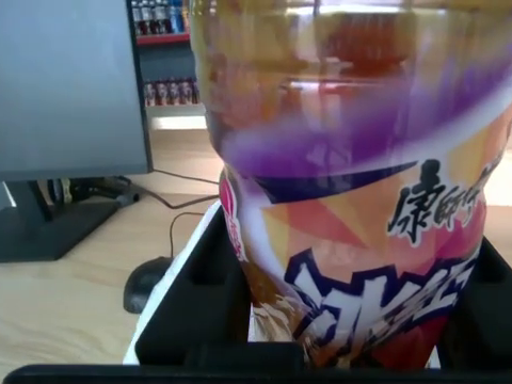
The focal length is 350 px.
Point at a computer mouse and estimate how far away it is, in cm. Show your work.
Location: (147, 273)
Endpoints: (126, 309), (157, 258)
Size in the image = √((157 - 126)² + (309 - 258)²) = 60 px
True size ≈ 6.8 cm
Distance from the camera = focal length × true size / size in the image = 350 × 6.8 / 60 = 39.7 cm
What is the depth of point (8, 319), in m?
0.416
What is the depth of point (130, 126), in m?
0.517
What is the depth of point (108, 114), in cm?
51.6
